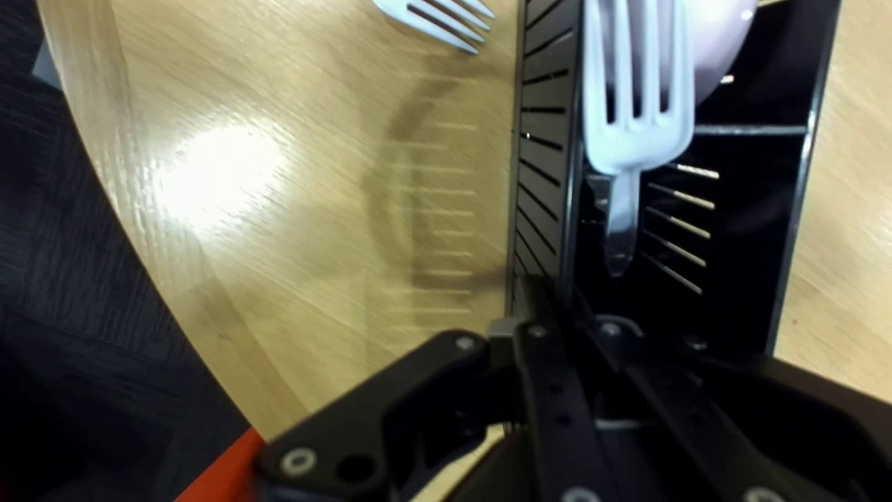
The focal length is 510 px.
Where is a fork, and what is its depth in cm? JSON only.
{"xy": [633, 143], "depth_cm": 15.0}
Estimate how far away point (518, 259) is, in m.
0.220
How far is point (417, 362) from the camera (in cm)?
11.3
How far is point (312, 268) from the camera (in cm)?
24.8
